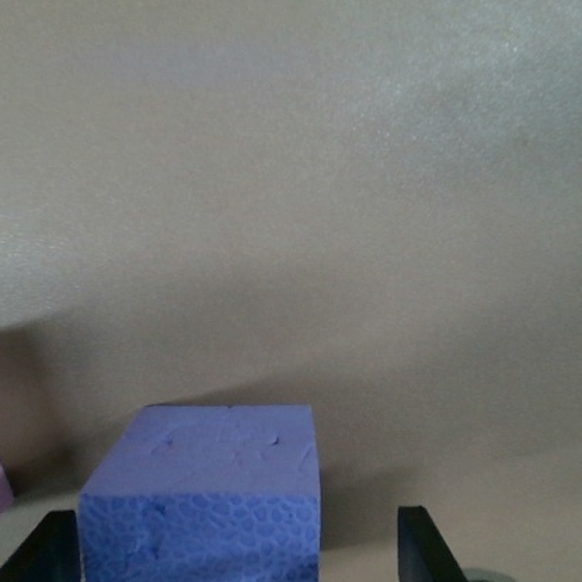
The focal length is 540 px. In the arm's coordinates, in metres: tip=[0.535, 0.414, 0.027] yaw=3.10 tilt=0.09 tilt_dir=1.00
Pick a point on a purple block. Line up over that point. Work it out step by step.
Purple block: pixel (204, 532)
Going straight down, the gripper lands at: (239, 515)
Error right in the image ≈ -0.005 m
Error up in the image ≈ 0.016 m (measured in the arm's xy plane; from this camera angle, the point appears below the landing spot)
Image right, in the arm's axes = (cos(yaw), sin(yaw)) = (cos(3.10), sin(3.10)) = (-0.999, 0.042)
Image up, in the arm's axes = (-sin(yaw), cos(yaw)) = (-0.042, -0.999)
Move = error right × image right + error up × image up = -0.005 × (-0.999, 0.042) + 0.016 × (-0.042, -0.999) = (0.004, -0.016) m
Goal = tip + move = (0.535, 0.414) + (0.004, -0.016) = (0.539, 0.398) m
Length of the move = √(0.004² + (-0.016)²) = 0.016 m
Already lined up (within 0.02 m)? 0.016 < 0.02, so yes
